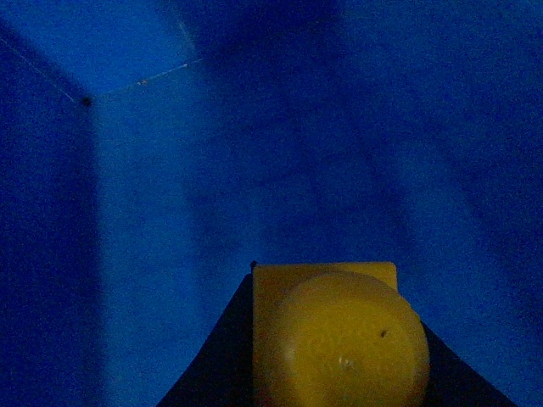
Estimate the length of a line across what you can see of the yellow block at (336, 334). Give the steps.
Real span ≈ 3.4 cm
Opposite edges: (254, 334), (423, 334)
Span in pixels = 423 − 254 = 169 px
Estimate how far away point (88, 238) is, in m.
0.194
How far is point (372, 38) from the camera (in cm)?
20.9
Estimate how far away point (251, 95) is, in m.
0.211
